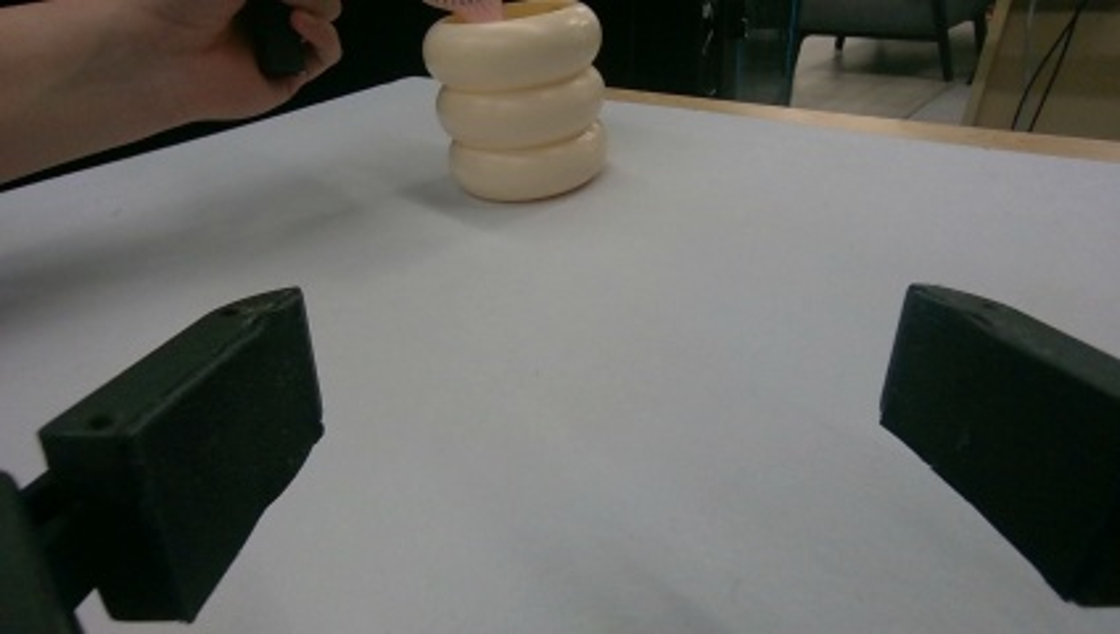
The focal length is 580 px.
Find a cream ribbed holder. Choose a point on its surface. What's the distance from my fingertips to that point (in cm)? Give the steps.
Where the fingertips would meet: at (604, 350), depth ≈ 11.2 cm
Cream ribbed holder: at (519, 104), depth ≈ 31.3 cm
Ahead = object depth - fingertip depth = 31.3 - 11.2 = 20.1 cm
Right of the fingertips ≈ -3.1 cm
Down from the fingertips ≈ -12.2 cm
Straight-line distance = √(ahead² + right² + down²) = √(20.1² + (-3.1)² + (-12.2)²) = 23.7 cm
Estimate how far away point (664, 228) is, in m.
0.301
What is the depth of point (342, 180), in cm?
41.9
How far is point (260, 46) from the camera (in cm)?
31.2
